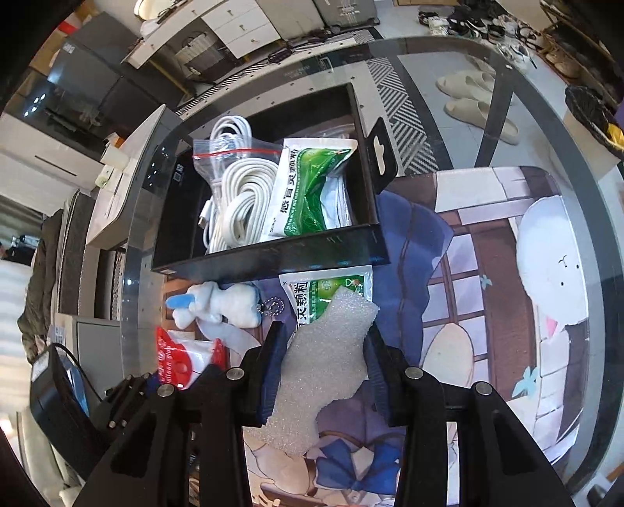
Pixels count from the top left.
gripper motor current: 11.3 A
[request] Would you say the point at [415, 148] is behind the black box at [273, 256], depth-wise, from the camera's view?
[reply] Yes.
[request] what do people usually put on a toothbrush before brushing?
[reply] Toothpaste
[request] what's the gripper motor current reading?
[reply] The gripper motor current is 11.3 A.
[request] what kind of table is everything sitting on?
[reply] A glass-topped table
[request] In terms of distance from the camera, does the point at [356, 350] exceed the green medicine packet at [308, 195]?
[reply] No.
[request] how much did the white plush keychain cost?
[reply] I can't tell its price from a photo.
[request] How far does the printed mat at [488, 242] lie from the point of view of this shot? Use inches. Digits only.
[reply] 5.9
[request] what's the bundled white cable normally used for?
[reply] It's normally used to carry power or data between devices.
